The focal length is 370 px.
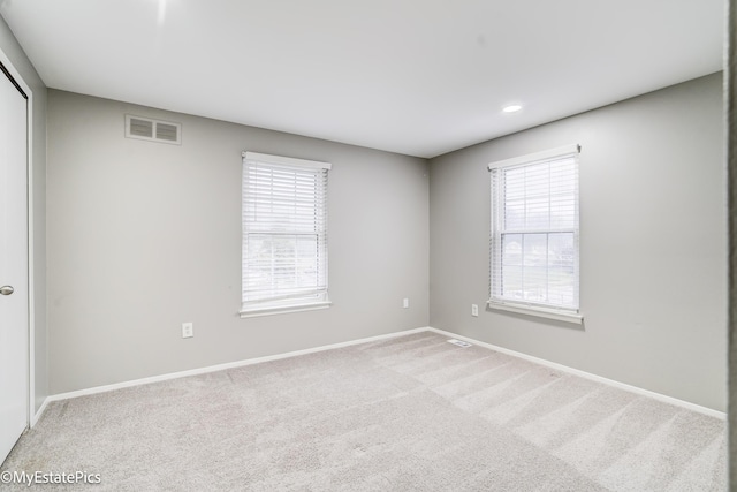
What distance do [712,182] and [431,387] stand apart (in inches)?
101

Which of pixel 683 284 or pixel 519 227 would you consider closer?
pixel 683 284

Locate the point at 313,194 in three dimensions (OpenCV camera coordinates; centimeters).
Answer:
(-61, -58, 410)

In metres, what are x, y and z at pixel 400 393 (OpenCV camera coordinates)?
(0.26, 1.20, 2.97)

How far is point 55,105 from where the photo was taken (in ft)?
9.29

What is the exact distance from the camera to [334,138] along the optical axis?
416 cm

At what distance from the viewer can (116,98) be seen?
9.89 ft

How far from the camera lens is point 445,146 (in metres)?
4.49

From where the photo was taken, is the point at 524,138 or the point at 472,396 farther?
the point at 524,138

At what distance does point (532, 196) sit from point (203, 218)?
10.7 feet

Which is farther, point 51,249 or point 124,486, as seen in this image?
point 51,249

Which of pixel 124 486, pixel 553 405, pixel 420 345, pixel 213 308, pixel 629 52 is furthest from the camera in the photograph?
pixel 420 345

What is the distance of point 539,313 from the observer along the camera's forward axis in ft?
12.0

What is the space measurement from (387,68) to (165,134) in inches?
81.6

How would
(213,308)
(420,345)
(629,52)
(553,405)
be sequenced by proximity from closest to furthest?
1. (629,52)
2. (553,405)
3. (213,308)
4. (420,345)

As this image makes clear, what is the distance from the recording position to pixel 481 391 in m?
3.00

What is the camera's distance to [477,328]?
14.2ft

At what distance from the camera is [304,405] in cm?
277

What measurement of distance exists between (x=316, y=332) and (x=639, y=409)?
2955mm

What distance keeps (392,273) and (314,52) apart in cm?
295

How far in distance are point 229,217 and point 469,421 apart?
2741mm

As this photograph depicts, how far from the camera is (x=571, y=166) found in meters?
3.42

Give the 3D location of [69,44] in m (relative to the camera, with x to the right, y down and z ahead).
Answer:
(-1.83, -1.24, 2.25)
